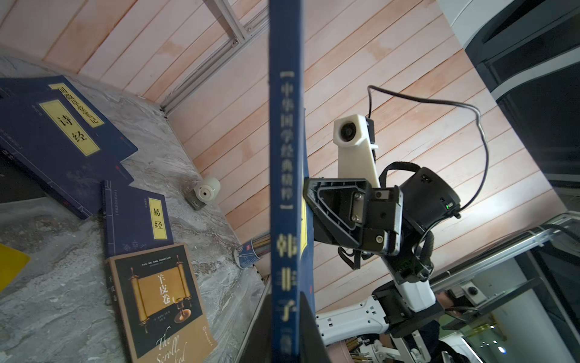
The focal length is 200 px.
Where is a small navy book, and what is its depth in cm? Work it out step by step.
Position in the image: (137, 228)
Opposite edges: (105, 219), (166, 206)
Apparent size = √((166 - 105)² + (219 - 206)²) = 62 px
True size ≈ 12.6 cm
Distance from the camera = focal length × true size / apparent size = 200 × 12.6 / 62 = 40.6 cm
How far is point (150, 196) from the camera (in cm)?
45.0
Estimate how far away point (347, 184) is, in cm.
20.0
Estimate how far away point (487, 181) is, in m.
0.636
